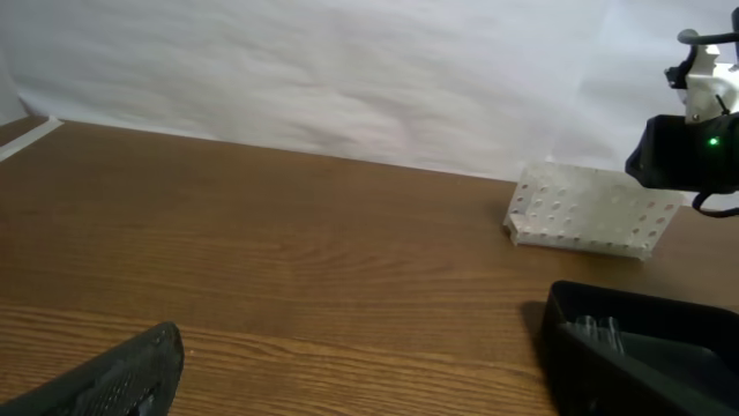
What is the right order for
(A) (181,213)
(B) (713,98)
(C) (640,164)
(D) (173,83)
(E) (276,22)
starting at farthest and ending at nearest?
(D) (173,83) → (E) (276,22) → (A) (181,213) → (C) (640,164) → (B) (713,98)

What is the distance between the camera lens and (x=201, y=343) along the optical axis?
0.294 meters

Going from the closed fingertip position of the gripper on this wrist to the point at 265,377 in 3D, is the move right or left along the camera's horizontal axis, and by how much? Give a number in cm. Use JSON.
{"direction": "left", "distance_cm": 7.3}

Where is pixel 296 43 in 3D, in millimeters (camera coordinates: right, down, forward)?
(-98, -244, 548)

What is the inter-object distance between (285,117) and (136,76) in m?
0.241

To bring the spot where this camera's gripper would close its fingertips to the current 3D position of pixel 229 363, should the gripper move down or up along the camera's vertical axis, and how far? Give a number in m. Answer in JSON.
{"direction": "down", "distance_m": 0.081}

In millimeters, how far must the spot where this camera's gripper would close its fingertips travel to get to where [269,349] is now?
226

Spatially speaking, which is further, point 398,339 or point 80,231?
point 80,231

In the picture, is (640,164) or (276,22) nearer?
(640,164)

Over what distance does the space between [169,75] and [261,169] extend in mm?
214

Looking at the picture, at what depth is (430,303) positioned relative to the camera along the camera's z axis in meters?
0.365

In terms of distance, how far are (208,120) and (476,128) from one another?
0.438 metres

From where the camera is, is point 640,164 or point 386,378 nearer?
point 386,378

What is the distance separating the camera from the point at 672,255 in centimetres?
49.7

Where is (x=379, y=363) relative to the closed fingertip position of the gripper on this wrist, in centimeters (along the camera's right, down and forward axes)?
(1.3, 8.8, 20.2)

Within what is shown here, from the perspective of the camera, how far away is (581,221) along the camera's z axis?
0.457 meters

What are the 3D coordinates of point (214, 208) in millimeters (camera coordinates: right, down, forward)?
(-182, -1, 457)

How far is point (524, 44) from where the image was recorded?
1.759 ft

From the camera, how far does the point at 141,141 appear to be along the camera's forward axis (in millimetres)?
593

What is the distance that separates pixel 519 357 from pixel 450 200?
272mm

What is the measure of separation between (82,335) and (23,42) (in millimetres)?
545

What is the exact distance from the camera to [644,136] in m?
0.364

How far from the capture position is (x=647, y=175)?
361 millimetres

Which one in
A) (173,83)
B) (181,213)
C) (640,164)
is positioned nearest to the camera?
(640,164)

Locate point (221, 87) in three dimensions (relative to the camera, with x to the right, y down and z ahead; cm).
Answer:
(-22.3, -19.2, 58.7)

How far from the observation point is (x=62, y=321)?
0.294 meters

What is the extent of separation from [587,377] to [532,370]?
271mm
